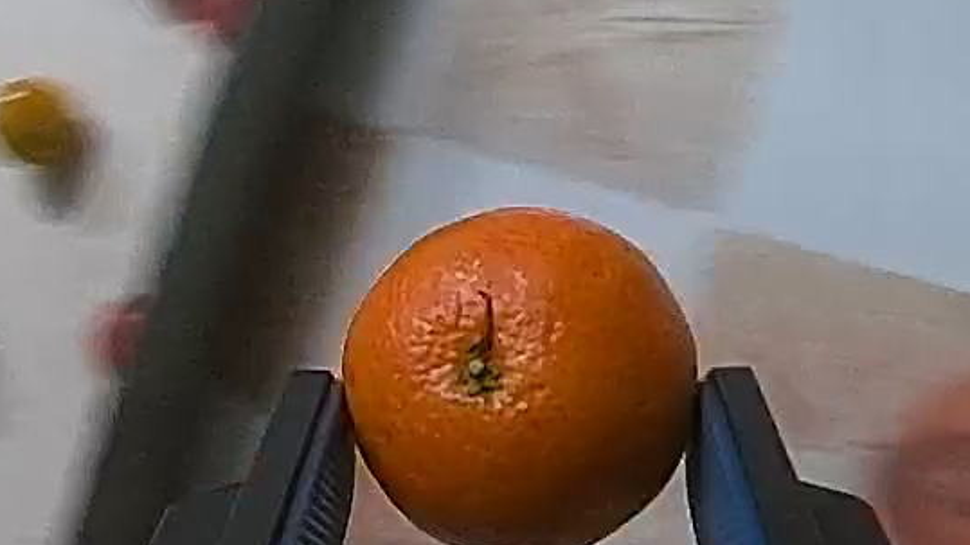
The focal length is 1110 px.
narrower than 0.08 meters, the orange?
Yes.
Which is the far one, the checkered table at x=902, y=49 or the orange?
checkered table
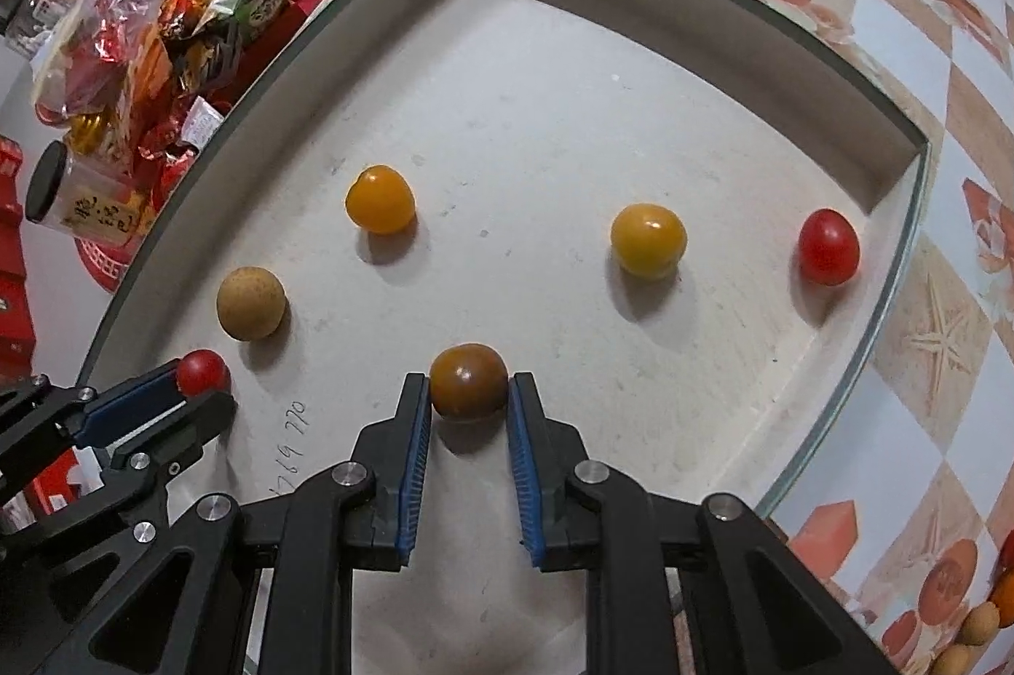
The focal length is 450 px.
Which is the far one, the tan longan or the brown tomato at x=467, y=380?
tan longan
